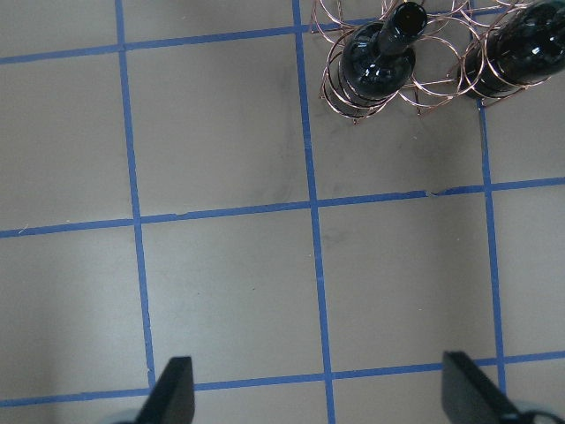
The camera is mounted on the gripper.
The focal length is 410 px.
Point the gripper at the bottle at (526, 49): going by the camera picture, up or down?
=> Move up in the image.
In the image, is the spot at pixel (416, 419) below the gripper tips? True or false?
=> True.
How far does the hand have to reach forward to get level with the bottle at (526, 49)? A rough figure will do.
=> Estimated 25 cm.
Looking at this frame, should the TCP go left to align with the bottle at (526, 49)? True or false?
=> false
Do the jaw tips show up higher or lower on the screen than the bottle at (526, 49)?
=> In the 2D image, the jaw tips appear lower than the bottle at (526, 49).
